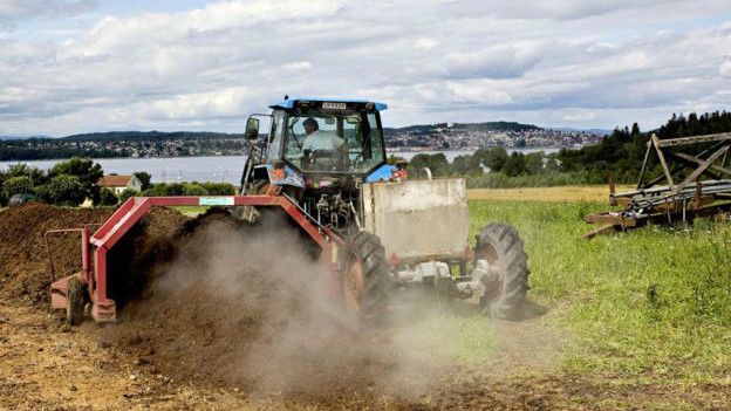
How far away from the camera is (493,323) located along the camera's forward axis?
9.09m

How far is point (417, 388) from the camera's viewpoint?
6.73 m

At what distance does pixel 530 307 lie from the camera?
1013cm

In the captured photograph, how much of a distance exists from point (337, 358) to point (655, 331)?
3238mm

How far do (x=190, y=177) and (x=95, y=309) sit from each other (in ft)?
149

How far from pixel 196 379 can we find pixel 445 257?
324cm

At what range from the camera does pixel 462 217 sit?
9.20 meters

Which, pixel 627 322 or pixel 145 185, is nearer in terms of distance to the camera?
pixel 627 322

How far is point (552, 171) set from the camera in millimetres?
59750

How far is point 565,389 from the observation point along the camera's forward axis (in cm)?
666

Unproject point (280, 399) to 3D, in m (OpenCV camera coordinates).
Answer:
(-0.65, 1.49, 6.47)

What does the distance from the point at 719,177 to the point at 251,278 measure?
1301 cm

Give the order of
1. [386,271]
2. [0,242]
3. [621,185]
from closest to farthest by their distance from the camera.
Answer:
[386,271] → [0,242] → [621,185]

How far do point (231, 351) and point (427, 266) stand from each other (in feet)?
7.77

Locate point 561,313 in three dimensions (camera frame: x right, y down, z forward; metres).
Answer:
(2.27, 1.24, 9.76)

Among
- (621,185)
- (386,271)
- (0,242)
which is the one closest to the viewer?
(386,271)

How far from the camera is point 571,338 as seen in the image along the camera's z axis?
8.45 metres

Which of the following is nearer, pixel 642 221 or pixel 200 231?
pixel 200 231

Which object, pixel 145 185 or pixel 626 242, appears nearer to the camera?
pixel 626 242

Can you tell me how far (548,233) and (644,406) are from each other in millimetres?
11804

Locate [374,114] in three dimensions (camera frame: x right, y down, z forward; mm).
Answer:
(112, -1169, 10812)

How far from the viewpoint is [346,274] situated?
356 inches

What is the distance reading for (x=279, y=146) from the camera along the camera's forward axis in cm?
1023
